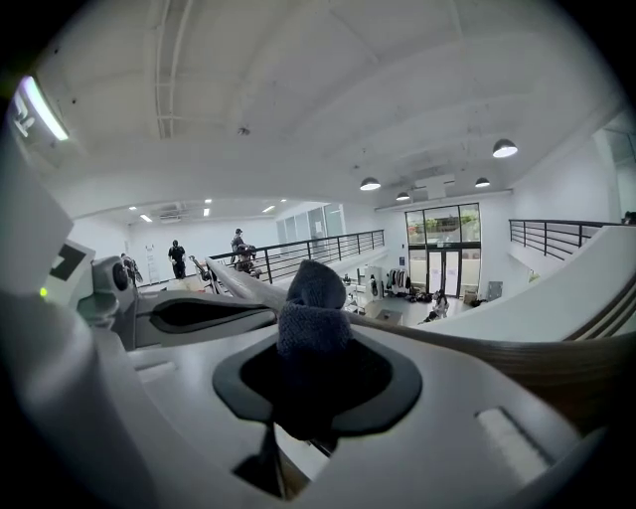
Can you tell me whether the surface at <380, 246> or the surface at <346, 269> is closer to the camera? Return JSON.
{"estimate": "surface at <346, 269>"}
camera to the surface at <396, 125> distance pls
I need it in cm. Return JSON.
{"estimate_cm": 261}
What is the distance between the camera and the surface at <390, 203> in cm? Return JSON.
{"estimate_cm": 655}
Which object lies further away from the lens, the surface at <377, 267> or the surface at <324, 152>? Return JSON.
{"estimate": "surface at <377, 267>"}
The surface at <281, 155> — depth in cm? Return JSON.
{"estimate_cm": 310}
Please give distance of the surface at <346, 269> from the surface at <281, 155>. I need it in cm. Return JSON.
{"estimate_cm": 377}
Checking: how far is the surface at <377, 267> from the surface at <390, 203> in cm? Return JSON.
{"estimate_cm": 344}
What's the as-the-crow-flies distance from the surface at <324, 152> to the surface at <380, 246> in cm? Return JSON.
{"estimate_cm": 521}
